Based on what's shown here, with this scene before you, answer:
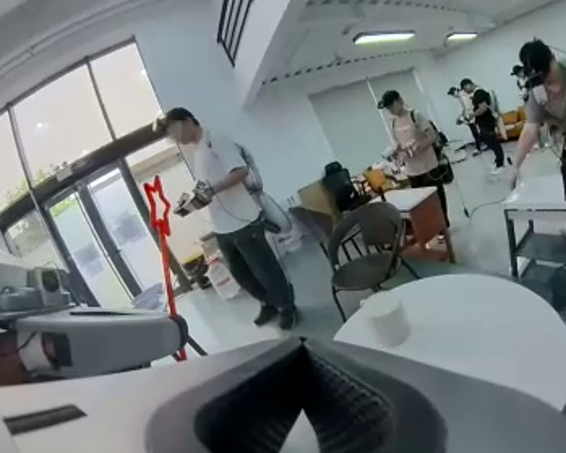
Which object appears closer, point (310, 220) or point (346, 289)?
point (346, 289)

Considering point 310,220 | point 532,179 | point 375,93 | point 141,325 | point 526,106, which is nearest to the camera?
point 141,325

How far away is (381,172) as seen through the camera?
395.2cm

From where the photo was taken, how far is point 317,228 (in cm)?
188.8

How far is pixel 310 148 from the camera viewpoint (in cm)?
439.8

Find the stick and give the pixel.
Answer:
[162,229]

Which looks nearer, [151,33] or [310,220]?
[310,220]

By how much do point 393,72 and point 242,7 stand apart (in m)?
4.109

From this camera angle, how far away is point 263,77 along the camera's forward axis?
10.059ft

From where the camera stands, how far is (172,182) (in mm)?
4101

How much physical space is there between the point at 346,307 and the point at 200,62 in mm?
4443

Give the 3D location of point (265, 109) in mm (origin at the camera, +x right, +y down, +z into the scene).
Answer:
(-345, -2079, 4127)

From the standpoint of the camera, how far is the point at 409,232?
2.134 m

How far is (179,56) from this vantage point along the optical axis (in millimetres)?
3640

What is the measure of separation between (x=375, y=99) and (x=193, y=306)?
547.5 cm

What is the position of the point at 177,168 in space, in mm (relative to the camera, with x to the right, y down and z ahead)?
(-1858, -1011, 4113)

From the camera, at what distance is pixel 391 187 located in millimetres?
3958

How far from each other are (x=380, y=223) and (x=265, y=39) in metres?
2.302
